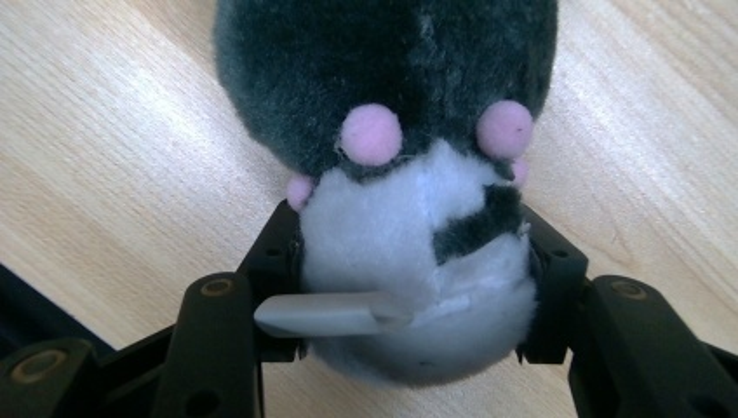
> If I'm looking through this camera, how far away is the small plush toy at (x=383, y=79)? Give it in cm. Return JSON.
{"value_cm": 5.8}
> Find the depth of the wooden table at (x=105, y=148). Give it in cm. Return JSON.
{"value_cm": 11.6}
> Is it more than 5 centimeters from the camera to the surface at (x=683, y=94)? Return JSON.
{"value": true}
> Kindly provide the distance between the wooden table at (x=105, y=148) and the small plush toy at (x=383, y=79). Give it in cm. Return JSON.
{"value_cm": 10.2}
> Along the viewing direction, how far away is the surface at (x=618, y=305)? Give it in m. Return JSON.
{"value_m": 0.063}
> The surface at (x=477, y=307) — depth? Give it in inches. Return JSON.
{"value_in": 2.4}
